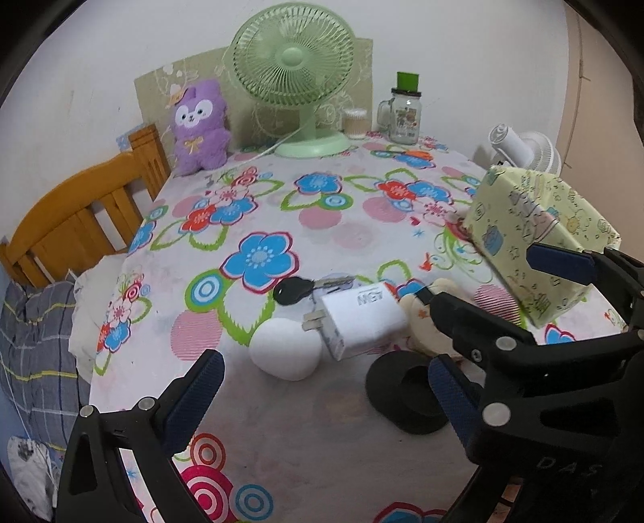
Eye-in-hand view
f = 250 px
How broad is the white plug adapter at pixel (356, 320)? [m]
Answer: 0.062 meters
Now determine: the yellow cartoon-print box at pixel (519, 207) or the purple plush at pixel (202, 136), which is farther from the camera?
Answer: the purple plush
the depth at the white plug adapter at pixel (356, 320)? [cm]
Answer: 16.7 centimeters
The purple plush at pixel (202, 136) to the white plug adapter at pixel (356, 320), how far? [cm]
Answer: 49.0 centimeters
